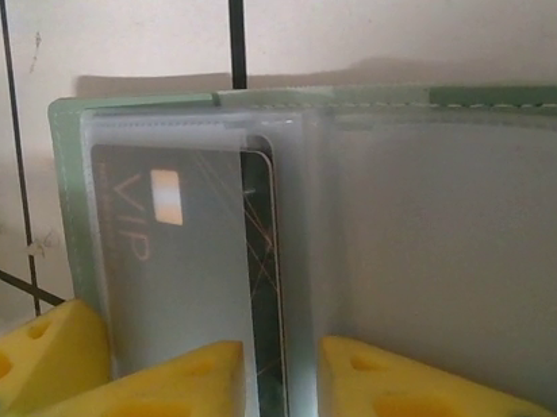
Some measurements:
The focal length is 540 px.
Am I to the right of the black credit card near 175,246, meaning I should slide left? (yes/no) Yes
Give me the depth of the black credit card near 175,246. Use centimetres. 11.6
